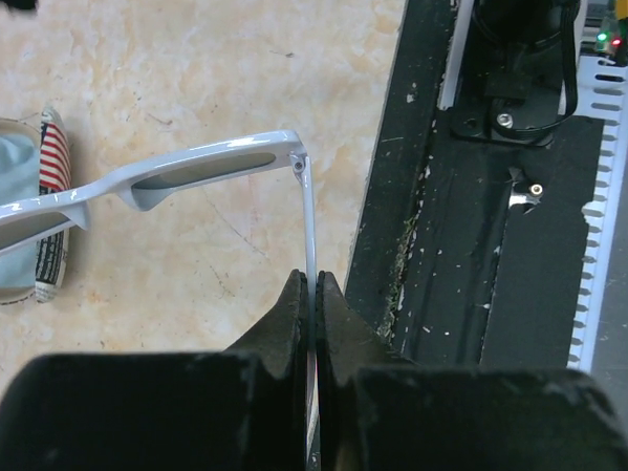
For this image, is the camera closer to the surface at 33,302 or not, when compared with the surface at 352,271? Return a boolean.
False
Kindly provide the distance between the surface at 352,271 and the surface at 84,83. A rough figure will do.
Approx. 30 centimeters.
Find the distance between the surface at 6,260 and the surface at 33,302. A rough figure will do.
Approx. 5 centimeters.
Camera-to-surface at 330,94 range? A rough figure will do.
Approx. 33 centimeters.
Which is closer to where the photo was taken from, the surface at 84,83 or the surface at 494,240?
The surface at 494,240.
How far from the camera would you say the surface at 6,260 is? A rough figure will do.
Approx. 33 centimeters.
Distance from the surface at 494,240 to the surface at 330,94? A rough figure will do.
Approx. 17 centimeters.
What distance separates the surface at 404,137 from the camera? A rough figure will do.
Approx. 32 centimeters.
